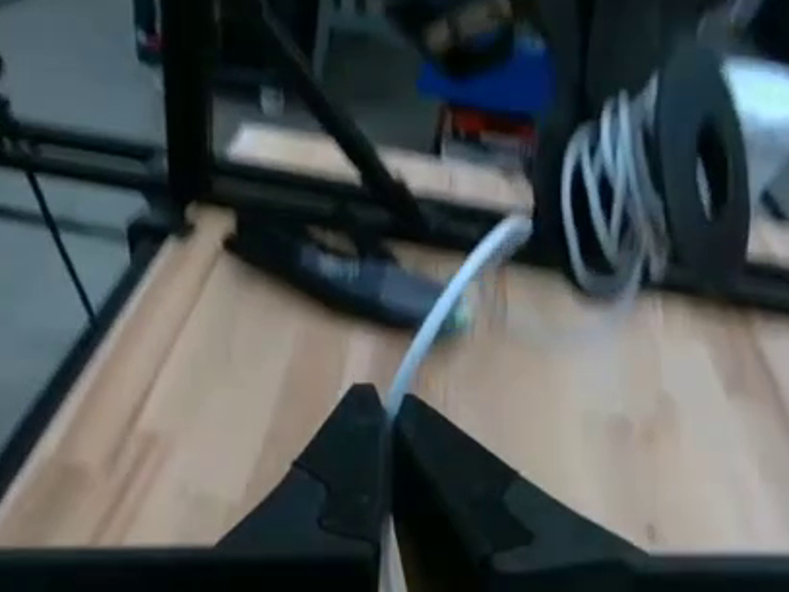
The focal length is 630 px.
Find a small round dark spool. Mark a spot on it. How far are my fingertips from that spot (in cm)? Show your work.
Where the fingertips would meet: pixel (387, 415), depth ≈ 10.9 cm
Small round dark spool: pixel (696, 113), depth ≈ 16.0 cm
Forward = object depth - fingertip depth = 16.0 - 10.9 = 5.1 cm
Right of the fingertips ≈ 8.4 cm
Down from the fingertips ≈ -6.8 cm
Straight-line distance = sqrt(forward^2 + right^2 + down^2) = sqrt(5.1^2 + 8.4^2 + (-6.8)^2) = 12.0 cm
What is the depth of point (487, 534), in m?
0.061
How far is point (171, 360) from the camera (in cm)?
46.9
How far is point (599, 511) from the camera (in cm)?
41.2
